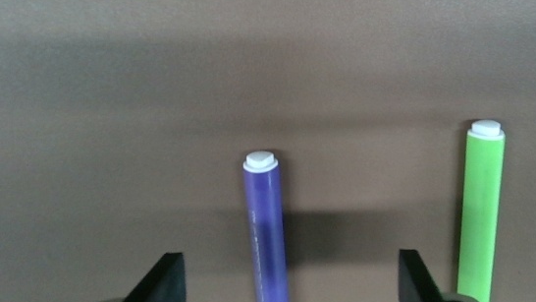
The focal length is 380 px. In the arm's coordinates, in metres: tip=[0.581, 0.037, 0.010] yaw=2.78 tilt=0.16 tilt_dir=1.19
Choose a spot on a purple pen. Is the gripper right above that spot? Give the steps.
Purple pen: at (267, 250)
Where the gripper would land: (296, 234)
Error right in the image ≈ -0.013 m
Error up in the image ≈ -0.003 m
Image right, in the arm's axes = (cos(yaw), sin(yaw)) = (cos(2.78), sin(2.78)) = (-0.935, 0.354)
Image up, in the arm's axes = (-sin(yaw), cos(yaw)) = (-0.354, -0.935)
Move = error right · image right + error up · image up = -0.013 · (-0.935, 0.354) + (-0.003) · (-0.354, -0.935) = (0.013, -0.002) m
New position = tip + move = (0.581, 0.037) + (0.013, -0.002) = (0.594, 0.035) m
Distance to move = √(0.013² + (-0.002)²) = 0.013 m
Lined up (within 0.02 m)? 0.013 < 0.02, so yes
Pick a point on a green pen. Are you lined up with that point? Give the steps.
Green pen: at (483, 211)
Where the gripper would land: (296, 234)
Error right in the image ≈ 0.087 m
Error up in the image ≈ 0.014 m
Image right, in the arm's axes = (cos(yaw), sin(yaw)) = (cos(2.78), sin(2.78)) = (-0.935, 0.354)
Image up, in the arm's axes = (-sin(yaw), cos(yaw)) = (-0.354, -0.935)
Move = error right · image right + error up · image up = 0.087 · (-0.935, 0.354) + 0.014 · (-0.354, -0.935) = (-0.086, 0.018) m
New position = tip + move = (0.581, 0.037) + (-0.086, 0.018) = (0.495, 0.055) m
Distance to move = √((-0.086)² + 0.018²) = 0.088 m
Lined up (within 0.02 m)? 0.088 ≥ 0.02, so no
